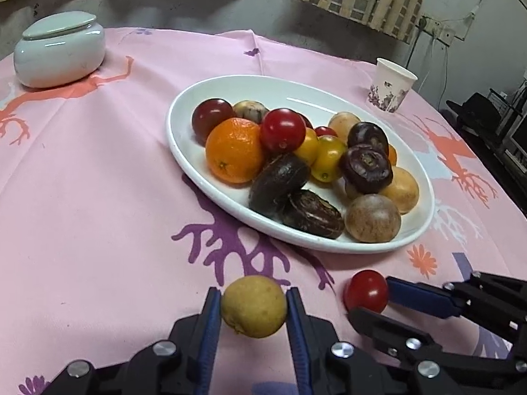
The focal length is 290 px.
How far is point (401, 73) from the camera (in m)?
0.34
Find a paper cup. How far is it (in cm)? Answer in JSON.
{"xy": [393, 86], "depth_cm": 36.4}
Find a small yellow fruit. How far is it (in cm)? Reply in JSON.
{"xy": [255, 307], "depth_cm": 10.7}
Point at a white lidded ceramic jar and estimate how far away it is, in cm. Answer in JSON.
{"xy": [60, 49], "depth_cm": 24.2}
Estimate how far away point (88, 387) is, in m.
0.06
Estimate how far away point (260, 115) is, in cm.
23.8
